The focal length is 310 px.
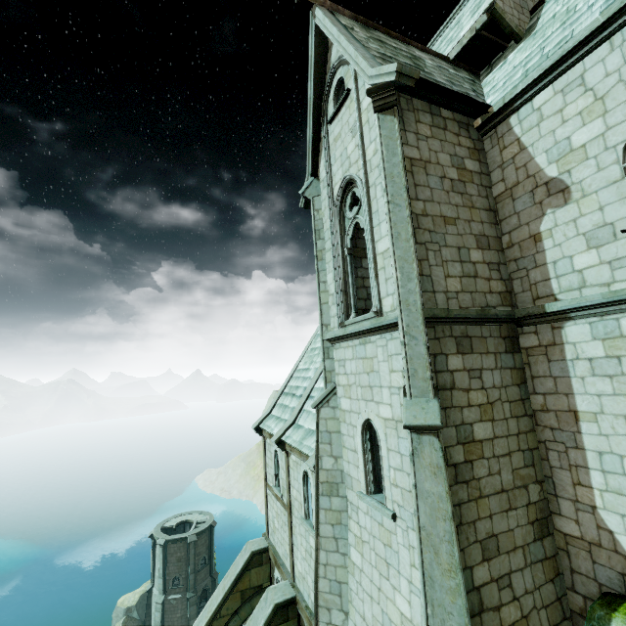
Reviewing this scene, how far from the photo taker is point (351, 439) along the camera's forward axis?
8641mm

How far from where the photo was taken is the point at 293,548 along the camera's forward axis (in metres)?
13.1

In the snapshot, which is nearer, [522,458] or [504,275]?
[522,458]

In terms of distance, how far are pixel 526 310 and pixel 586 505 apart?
159 inches

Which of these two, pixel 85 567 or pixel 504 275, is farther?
pixel 85 567

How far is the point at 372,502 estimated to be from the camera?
24.6ft

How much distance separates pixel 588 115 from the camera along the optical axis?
6.29m

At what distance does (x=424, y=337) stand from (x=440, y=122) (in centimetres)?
569

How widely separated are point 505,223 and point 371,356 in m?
4.75

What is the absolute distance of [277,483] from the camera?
15.5 metres

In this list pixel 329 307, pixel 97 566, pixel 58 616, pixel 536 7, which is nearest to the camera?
pixel 329 307

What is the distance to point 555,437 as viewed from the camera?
6.79 metres

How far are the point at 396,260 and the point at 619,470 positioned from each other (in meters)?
5.68

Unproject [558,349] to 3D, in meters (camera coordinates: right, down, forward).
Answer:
(5.29, 0.79, 6.75)

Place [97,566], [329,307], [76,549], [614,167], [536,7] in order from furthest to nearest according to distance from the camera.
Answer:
[76,549]
[97,566]
[536,7]
[329,307]
[614,167]

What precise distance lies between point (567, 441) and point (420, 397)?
346 centimetres

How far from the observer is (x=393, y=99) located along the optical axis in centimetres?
700

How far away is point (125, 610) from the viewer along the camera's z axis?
3578cm

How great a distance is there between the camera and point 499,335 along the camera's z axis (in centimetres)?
726

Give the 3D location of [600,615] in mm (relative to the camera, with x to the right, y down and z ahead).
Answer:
(5095, 5372, 5555)

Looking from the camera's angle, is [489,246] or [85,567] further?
[85,567]

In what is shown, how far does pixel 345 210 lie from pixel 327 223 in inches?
35.9

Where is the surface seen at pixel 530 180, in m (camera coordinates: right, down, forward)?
(5.08, -3.09, 7.31)
